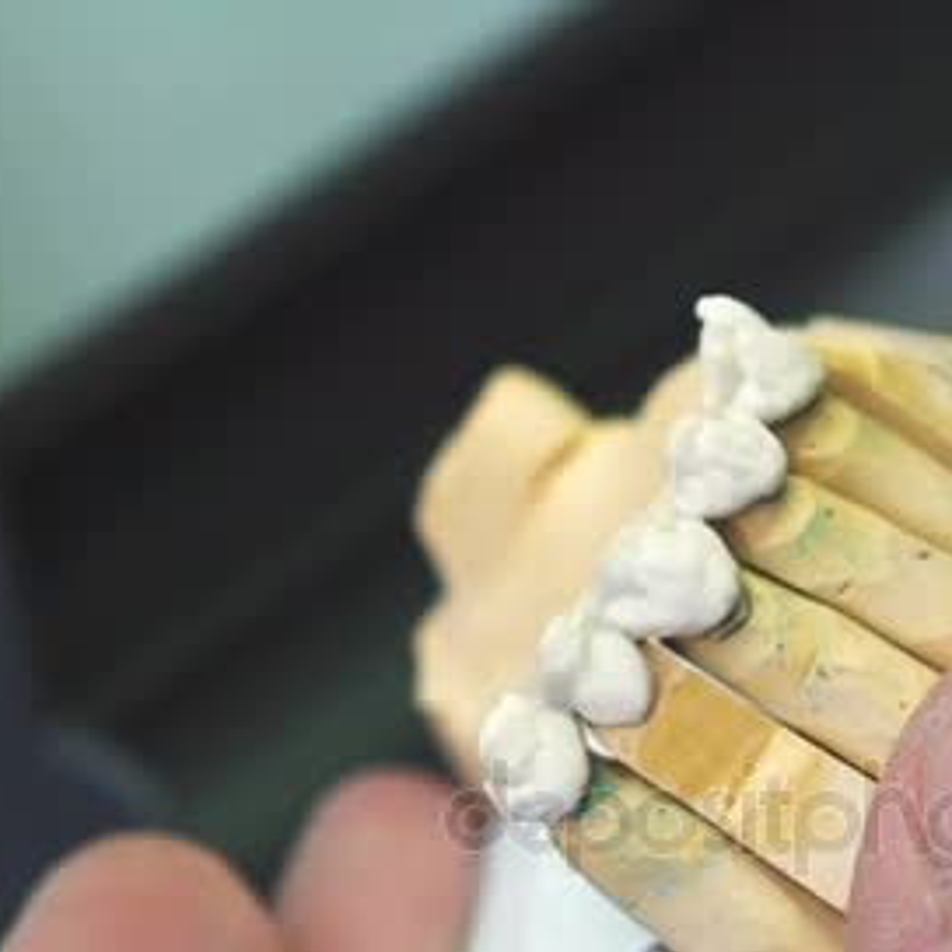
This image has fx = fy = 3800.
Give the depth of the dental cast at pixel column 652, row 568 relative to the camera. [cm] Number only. 22.7
